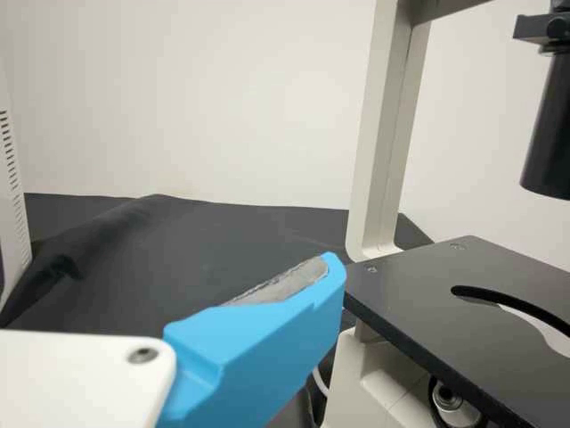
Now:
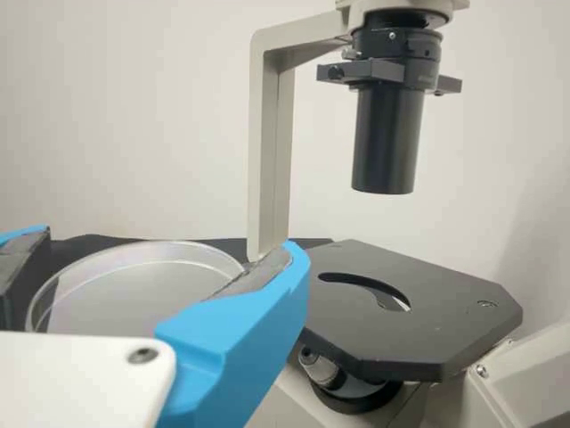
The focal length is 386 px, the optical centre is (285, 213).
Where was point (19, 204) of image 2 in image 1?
[92, 160]
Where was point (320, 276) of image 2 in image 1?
[453, 290]
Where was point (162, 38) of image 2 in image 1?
out of view
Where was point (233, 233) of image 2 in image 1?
[299, 201]
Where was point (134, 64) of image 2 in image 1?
[206, 15]
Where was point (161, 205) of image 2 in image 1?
[227, 169]
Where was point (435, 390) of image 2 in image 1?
out of view
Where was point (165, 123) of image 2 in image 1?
[235, 81]
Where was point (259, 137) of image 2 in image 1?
[378, 108]
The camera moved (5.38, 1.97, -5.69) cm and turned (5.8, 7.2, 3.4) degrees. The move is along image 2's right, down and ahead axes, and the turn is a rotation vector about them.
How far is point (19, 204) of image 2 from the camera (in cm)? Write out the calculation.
In image 1: (92, 160)
Lens distortion: small
With the camera's turn undone = (92, 160) rotated by (-5.8, -7.2, -3.4) degrees = (27, 211)
Shift in x = 27 - 19 = 8 px, too small to triangulate
Depth ≈ 102.6 cm
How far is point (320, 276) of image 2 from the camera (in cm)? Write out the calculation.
In image 1: (453, 290)
Lens distortion: small
With the camera's turn undone = (453, 290) rotated by (-5.8, -7.2, -3.4) degrees = (406, 318)
Shift in x = 406 - 320 = 86 px
Pixels from centre = 406 - 285 = 121 px
Depth = (focal length · move right - pixels from centre · move ahead) / shift = (386 · 5.38 - 121 · (-5.69)) / 86 = (2076.68 - (-688.49)) / 86 = 2765.17 / 86 = 32.2 cm
